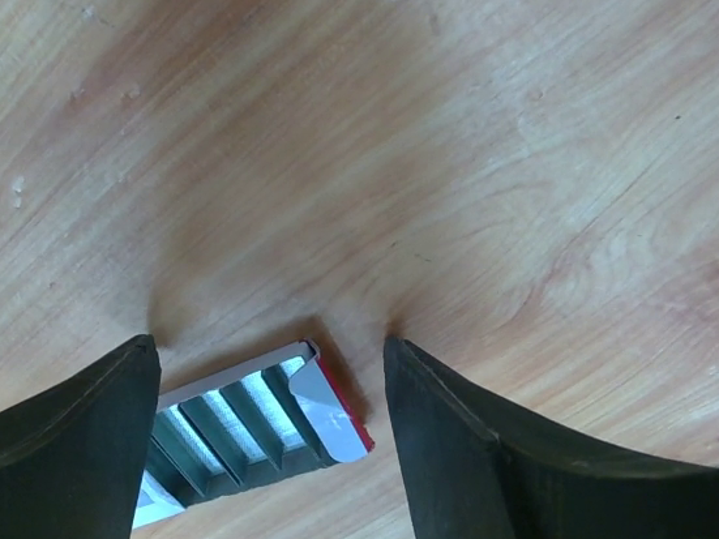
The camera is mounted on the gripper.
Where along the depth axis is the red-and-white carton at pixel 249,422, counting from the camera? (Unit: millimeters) 154 millimeters
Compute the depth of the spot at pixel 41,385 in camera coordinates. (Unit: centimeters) 15.1 centimeters
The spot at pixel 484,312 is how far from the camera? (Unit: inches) 5.8 inches
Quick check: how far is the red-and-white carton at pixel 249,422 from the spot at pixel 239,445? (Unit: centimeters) 1.1 centimeters
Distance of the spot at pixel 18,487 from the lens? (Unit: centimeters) 6.3 centimeters
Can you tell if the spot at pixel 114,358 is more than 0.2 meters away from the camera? No
